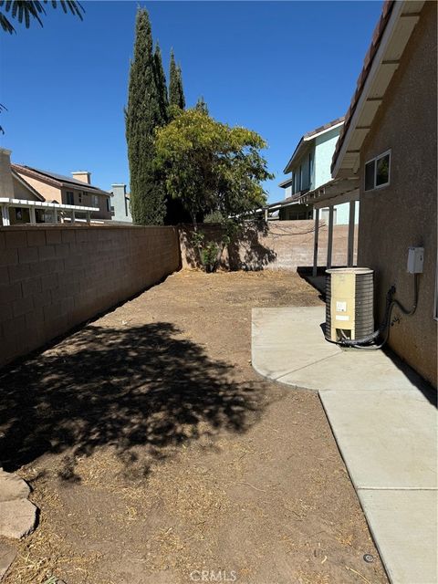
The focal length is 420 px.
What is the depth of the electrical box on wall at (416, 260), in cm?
458.2
